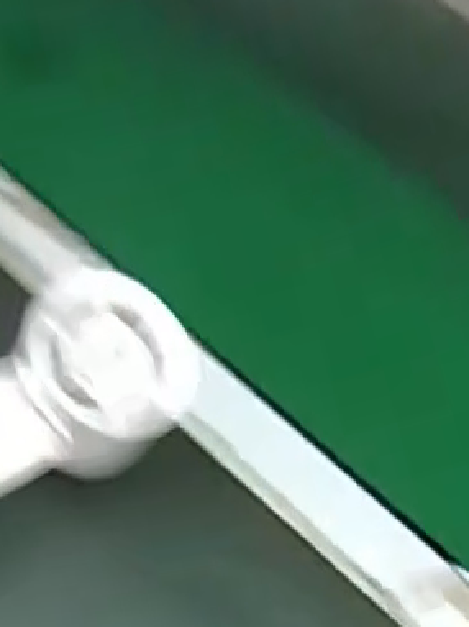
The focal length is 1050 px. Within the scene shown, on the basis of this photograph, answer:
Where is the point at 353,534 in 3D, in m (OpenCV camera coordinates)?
(0.049, 0.092, 0.436)

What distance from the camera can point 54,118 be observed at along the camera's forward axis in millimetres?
825

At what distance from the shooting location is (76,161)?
87.0 centimetres

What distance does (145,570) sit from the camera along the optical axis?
412 millimetres

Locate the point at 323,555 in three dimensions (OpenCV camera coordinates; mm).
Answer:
(36, 97, 419)

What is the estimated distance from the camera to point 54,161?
2.841 feet

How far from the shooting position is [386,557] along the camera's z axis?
43.3cm

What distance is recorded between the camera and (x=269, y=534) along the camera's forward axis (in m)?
0.424

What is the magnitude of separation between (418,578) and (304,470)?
64mm

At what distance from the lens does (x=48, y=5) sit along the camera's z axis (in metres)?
0.716

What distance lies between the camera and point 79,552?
40.8 cm

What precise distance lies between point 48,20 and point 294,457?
0.413 m

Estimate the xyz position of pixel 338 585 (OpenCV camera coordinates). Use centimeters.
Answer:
(4.1, 10.8, 41.4)

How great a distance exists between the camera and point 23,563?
1.331ft
